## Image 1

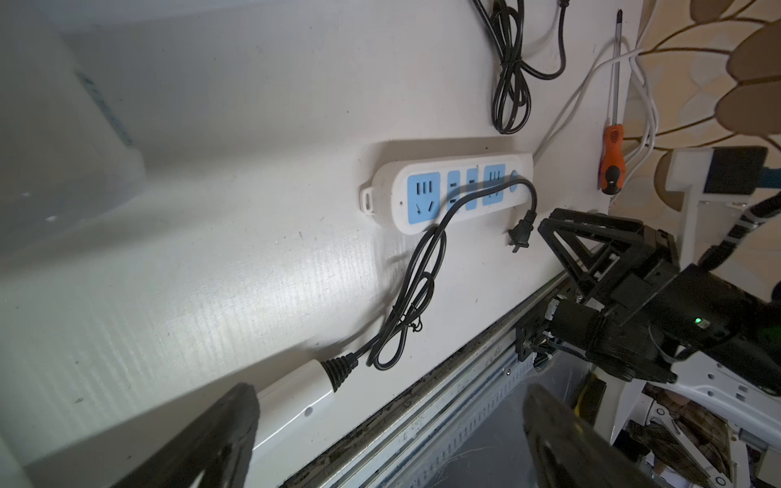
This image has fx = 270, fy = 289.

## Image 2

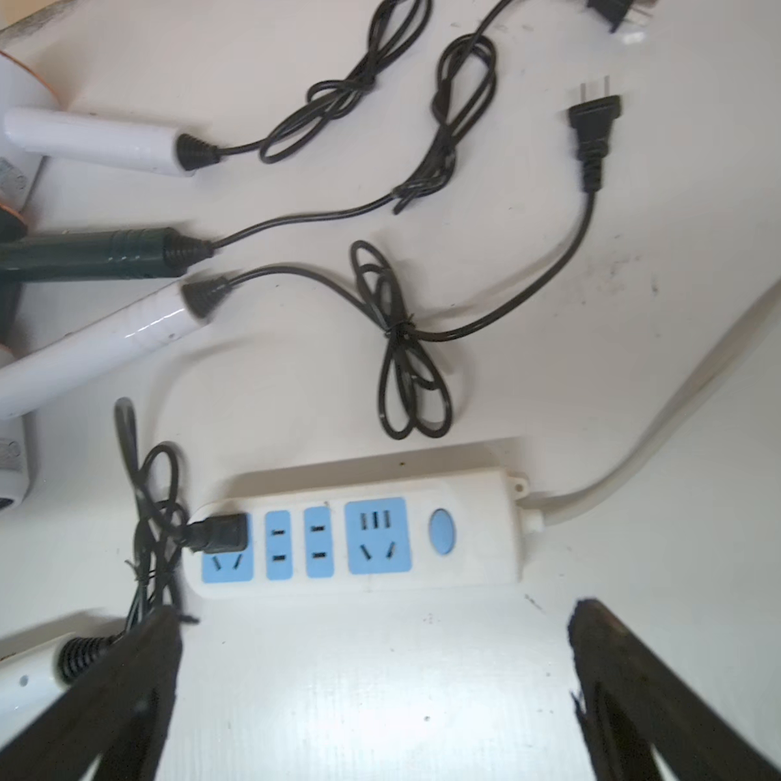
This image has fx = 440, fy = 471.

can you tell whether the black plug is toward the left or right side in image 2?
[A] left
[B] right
[A] left
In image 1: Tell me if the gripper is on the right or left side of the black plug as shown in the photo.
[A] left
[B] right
[A] left
